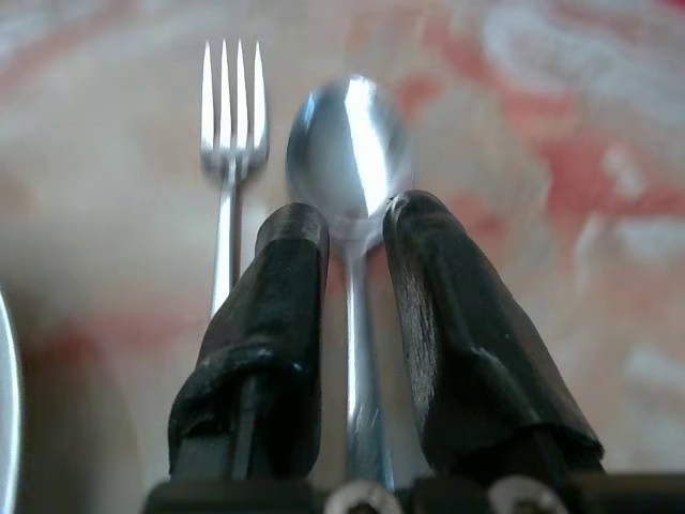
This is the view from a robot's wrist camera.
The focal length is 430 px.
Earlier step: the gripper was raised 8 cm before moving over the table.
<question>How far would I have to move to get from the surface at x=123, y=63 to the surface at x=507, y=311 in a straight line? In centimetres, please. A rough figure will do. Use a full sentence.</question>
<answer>Going straight from the surface at x=123, y=63 to the surface at x=507, y=311 covers 17 cm.</answer>
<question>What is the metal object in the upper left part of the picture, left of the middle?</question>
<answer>a fork</answer>
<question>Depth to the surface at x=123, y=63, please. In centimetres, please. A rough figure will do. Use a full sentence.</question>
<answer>The estimated depth of the surface at x=123, y=63 from the camera is 17 cm.</answer>
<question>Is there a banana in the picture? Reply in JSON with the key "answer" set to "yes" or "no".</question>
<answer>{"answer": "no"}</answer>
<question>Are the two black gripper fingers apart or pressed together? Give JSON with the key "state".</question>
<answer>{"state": "apart"}</answer>
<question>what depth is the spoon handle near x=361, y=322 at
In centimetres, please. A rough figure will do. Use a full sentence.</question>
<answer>By my estimate, the spoon handle near x=361, y=322 is 11 cm from the camera.</answer>
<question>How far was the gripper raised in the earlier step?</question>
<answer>8 cm</answer>
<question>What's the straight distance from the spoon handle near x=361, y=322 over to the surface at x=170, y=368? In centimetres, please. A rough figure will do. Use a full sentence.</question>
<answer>The spoon handle near x=361, y=322 and the surface at x=170, y=368 sit about 5 cm from each other.</answer>
